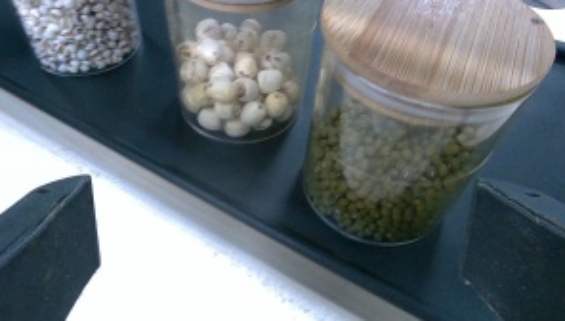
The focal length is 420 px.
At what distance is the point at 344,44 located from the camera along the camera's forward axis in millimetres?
159

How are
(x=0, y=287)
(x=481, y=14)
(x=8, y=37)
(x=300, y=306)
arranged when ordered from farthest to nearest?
(x=8, y=37) > (x=300, y=306) > (x=481, y=14) > (x=0, y=287)

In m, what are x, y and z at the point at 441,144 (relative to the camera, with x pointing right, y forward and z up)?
(0.059, 0.162, 0.006)

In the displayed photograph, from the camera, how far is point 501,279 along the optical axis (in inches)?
3.52

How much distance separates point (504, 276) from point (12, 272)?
0.09 m

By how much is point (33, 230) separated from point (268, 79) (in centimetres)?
16.7

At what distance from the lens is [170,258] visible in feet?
0.69

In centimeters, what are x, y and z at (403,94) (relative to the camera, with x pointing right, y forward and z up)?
(4.3, 15.3, 2.4)

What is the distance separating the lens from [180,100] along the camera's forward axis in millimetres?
273

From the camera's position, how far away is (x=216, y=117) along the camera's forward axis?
0.783 feet

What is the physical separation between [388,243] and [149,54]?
0.21 metres

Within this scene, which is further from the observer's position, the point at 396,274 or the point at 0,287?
the point at 396,274

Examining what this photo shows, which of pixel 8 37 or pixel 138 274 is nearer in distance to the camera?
pixel 138 274

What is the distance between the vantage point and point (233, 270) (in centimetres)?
21.1

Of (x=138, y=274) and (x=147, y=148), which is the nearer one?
(x=138, y=274)

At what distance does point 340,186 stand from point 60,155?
0.17 m

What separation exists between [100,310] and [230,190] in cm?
9.0

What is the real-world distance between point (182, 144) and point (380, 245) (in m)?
0.13

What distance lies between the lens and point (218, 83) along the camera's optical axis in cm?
21.9

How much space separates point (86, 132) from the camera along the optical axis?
25.5 cm

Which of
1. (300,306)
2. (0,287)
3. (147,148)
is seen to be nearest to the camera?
(0,287)

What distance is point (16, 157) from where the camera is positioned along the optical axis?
245mm

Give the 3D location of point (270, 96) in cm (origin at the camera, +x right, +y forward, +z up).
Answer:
(-0.7, 22.8, 3.5)
